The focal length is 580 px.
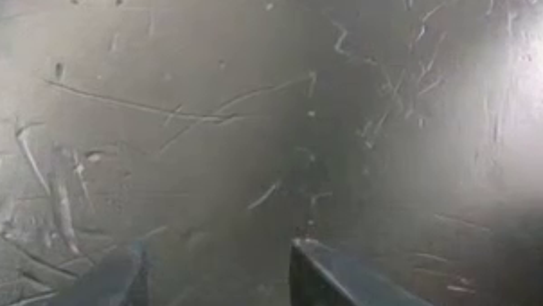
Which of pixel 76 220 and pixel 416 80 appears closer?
pixel 76 220

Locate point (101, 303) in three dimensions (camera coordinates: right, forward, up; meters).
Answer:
(-0.024, 0.078, -0.021)

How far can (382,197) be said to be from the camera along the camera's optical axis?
0.190m

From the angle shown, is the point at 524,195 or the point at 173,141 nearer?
the point at 173,141

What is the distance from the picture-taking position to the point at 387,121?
0.201 m

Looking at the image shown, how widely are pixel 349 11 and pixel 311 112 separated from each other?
4.4 centimetres

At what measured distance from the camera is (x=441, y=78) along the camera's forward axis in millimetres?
220

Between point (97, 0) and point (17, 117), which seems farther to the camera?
point (97, 0)

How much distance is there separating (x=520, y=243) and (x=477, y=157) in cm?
3.2

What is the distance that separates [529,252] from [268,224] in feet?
0.327

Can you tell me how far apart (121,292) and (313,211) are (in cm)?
9.8

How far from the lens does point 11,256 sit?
5.08 inches

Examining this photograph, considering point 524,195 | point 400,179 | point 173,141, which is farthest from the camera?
point 524,195

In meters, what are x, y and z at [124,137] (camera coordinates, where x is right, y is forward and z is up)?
(-0.040, 0.153, 0.004)

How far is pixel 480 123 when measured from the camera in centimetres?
22.3

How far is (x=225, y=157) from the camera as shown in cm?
16.6

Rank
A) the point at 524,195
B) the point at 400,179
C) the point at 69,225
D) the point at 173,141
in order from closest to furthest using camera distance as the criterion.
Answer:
the point at 69,225
the point at 173,141
the point at 400,179
the point at 524,195

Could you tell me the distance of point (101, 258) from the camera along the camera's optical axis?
14.0cm

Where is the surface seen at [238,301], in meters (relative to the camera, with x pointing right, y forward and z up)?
(-0.009, 0.155, -0.039)

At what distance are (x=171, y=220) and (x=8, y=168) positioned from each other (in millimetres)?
44

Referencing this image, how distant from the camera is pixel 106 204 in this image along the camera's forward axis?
0.475ft

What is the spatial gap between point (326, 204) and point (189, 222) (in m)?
0.045

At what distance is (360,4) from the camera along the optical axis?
213 mm
